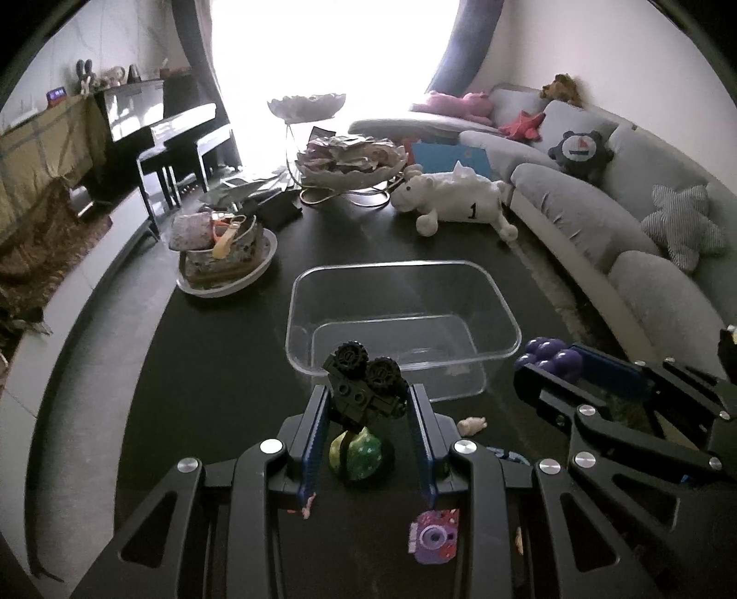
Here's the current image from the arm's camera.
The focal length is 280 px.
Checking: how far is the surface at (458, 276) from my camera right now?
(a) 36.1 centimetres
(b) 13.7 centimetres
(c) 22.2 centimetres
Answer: (a)
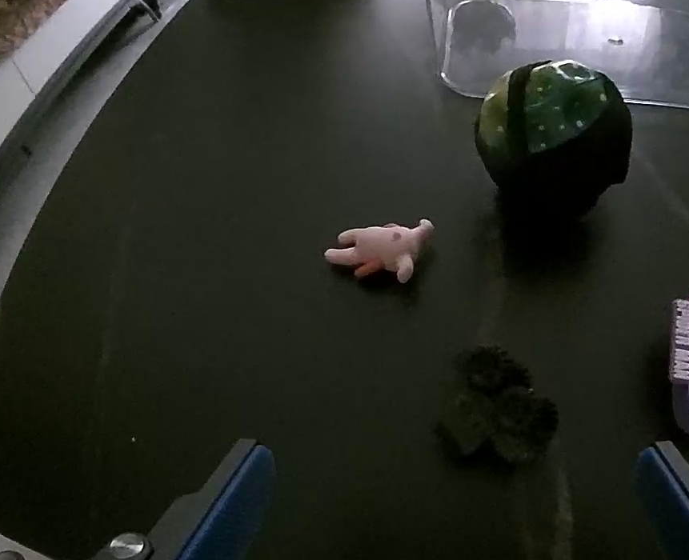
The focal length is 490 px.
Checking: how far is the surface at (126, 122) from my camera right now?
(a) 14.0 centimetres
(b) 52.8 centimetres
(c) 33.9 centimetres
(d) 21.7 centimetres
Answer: (c)
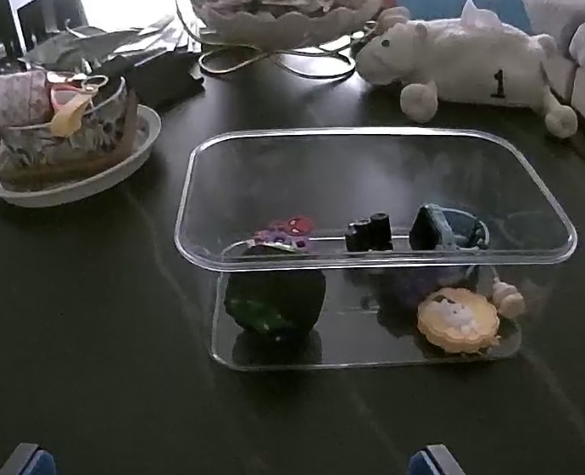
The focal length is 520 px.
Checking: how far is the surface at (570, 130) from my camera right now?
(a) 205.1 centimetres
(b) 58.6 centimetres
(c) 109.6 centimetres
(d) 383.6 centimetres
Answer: (b)
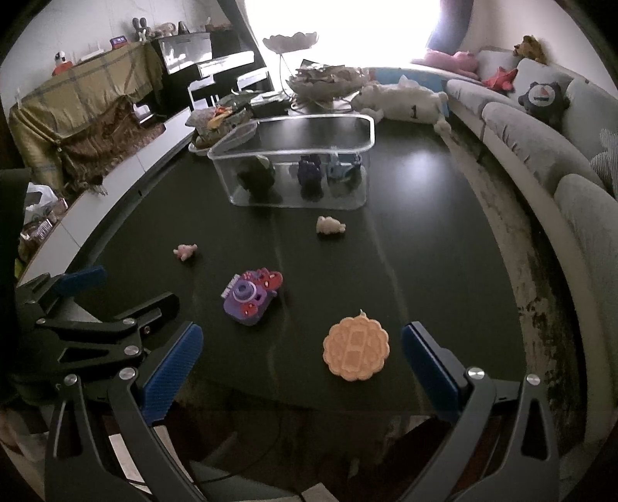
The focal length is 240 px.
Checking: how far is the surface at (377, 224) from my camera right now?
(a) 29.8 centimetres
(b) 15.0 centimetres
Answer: (a)
